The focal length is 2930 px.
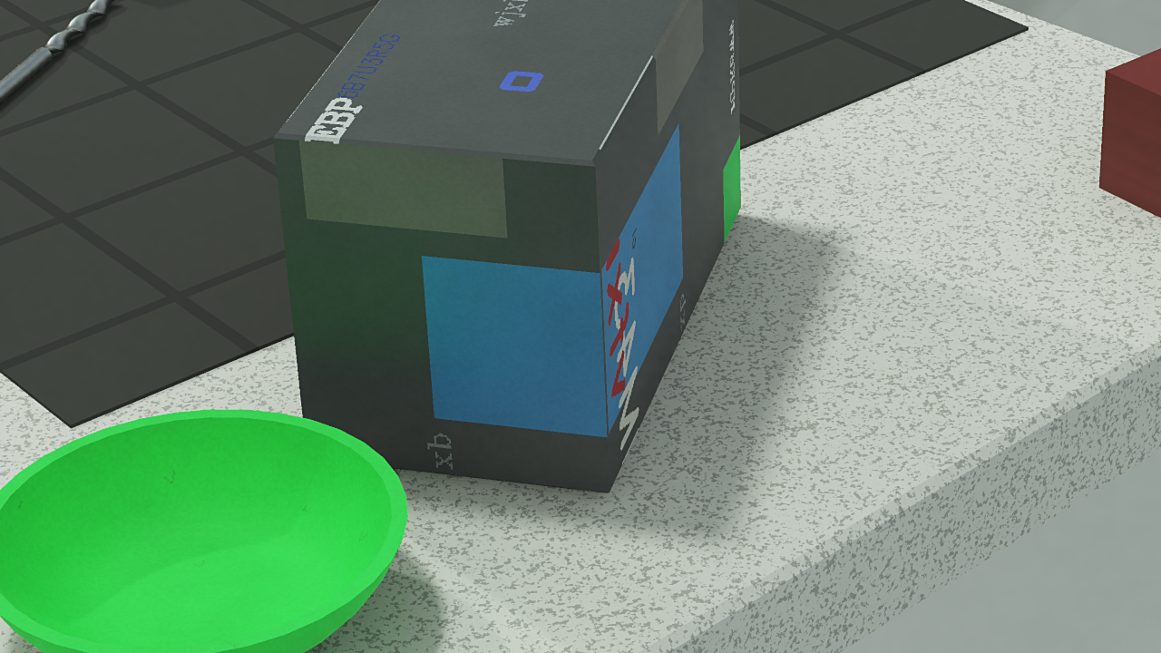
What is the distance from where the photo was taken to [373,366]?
1.905 ft

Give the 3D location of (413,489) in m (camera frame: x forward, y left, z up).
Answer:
(0.588, 0.034, -0.033)

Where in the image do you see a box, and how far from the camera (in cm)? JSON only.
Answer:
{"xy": [508, 226], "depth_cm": 55.5}

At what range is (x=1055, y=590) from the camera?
69.88 inches

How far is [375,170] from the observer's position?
55.7 centimetres

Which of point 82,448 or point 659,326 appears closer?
point 82,448

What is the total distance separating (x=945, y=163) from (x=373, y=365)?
0.593 feet

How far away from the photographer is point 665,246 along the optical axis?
0.607m

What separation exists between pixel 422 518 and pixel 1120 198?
0.651ft

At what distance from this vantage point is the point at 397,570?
22.21 inches

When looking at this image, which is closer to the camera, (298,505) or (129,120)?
(298,505)

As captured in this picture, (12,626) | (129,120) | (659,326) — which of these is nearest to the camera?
(12,626)

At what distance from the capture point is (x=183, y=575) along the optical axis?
558 millimetres

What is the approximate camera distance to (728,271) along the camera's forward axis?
2.161 feet

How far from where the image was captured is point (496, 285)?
563 mm

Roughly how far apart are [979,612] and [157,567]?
1.246 m

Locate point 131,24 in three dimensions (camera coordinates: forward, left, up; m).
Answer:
(0.785, 0.120, 0.081)

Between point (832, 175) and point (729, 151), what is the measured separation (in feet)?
0.142
